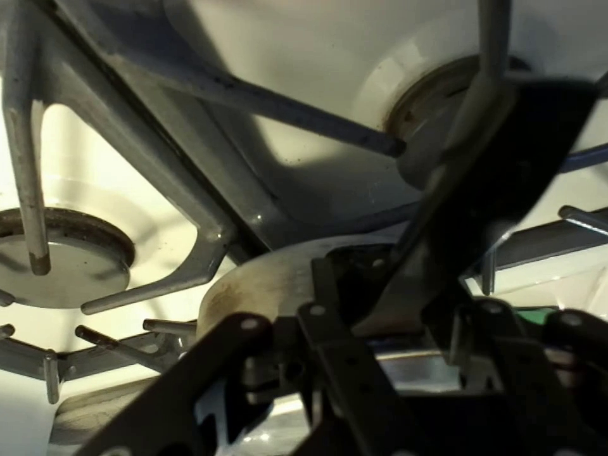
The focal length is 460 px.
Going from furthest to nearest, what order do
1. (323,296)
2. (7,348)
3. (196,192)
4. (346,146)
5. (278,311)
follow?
(7,348) > (346,146) > (196,192) > (278,311) > (323,296)

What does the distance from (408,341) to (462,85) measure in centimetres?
10.7

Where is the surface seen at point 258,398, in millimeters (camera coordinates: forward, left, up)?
(119, 12, -44)

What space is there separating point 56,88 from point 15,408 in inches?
15.05

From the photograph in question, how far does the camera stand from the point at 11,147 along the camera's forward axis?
0.140 meters

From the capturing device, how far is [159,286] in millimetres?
231

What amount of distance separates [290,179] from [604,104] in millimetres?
152

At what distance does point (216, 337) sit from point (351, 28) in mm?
125

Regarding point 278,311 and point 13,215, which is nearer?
point 278,311

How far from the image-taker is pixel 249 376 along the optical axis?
0.114 metres

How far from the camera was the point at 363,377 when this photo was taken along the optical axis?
0.092 m

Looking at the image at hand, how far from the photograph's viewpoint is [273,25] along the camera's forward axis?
0.167 m

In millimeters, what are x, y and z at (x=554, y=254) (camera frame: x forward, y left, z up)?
(304, -162, -17)

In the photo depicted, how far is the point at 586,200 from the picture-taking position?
0.277 m

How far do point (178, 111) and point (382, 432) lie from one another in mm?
126

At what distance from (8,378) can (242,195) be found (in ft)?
0.980

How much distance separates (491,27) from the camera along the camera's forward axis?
124 millimetres

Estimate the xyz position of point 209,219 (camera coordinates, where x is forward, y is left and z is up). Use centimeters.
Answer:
(21.8, 4.4, 0.4)

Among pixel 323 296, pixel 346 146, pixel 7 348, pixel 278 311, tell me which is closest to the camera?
pixel 323 296

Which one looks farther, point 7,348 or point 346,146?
point 7,348

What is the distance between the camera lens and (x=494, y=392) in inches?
3.70

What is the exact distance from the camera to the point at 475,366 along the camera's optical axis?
4.35 inches

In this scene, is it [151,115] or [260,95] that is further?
[151,115]
